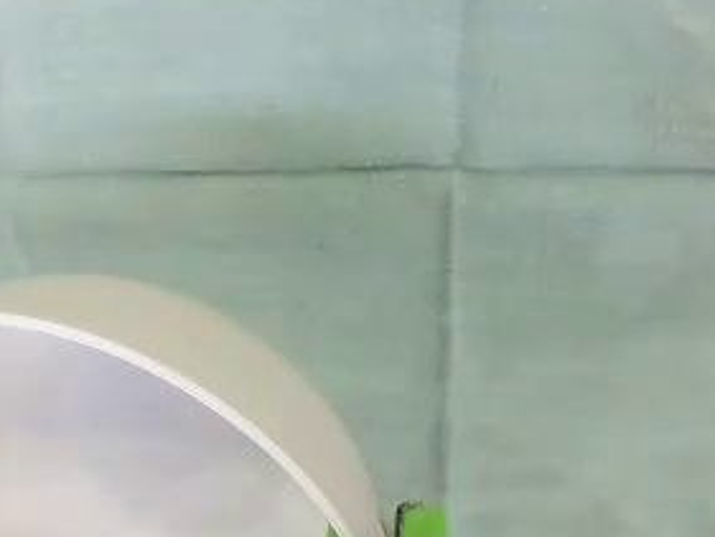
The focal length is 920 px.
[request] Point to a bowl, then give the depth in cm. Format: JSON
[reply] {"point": [59, 500], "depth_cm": 17.7}
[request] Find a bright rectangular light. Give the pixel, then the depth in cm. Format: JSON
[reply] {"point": null, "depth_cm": null}
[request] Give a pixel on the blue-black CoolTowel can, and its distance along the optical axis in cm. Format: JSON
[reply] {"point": null, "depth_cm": null}
